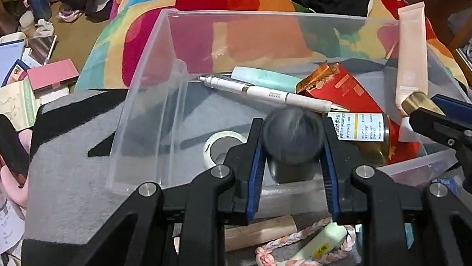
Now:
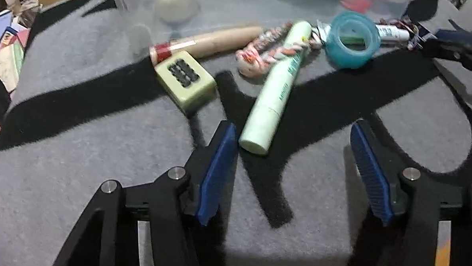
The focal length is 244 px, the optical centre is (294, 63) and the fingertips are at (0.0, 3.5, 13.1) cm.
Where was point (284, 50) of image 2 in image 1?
[303, 264]
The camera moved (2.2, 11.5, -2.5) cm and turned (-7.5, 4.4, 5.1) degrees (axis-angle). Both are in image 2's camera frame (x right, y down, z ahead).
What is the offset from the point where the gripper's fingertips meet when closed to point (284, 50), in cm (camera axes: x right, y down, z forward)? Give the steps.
In image 1: (303, 264)
Lens distortion: too large to triangulate
Depth by eye ≈ 15.8 cm
Right of the camera = (x - centre x) × depth / focal length = (284 - 294) × 15.8 / 244 = -0.6 cm
Down from the camera = (y - centre y) × depth / focal length = (50 - 63) × 15.8 / 244 = -0.8 cm
From the fingertips = (right, down, depth) - fingertips = (-0.6, -0.8, 15.8) - (0.0, 3.5, 13.1) = (-0.6, -4.3, 2.7) cm
Would closing now pinch that exact spot? no
